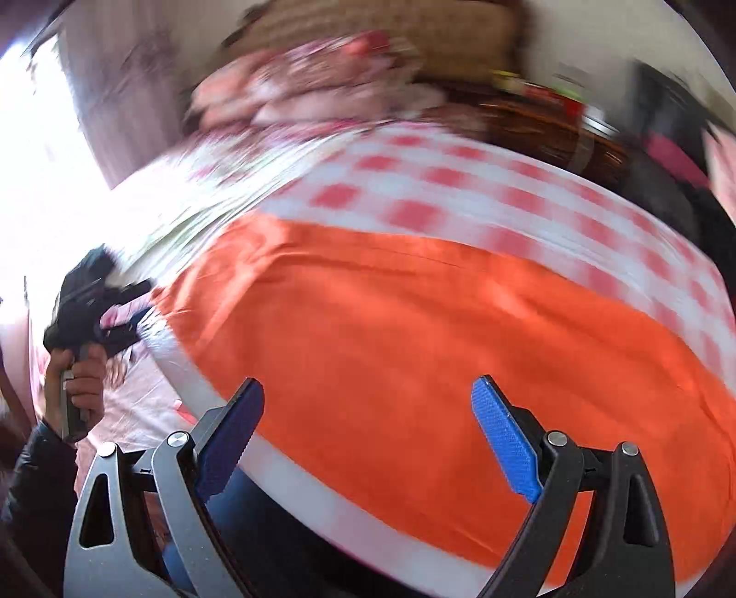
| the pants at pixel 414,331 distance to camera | 0.220 m |
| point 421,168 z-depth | 0.391 m |
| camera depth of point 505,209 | 0.316 m |
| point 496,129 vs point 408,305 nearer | point 408,305 |
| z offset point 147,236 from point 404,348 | 0.416 m |
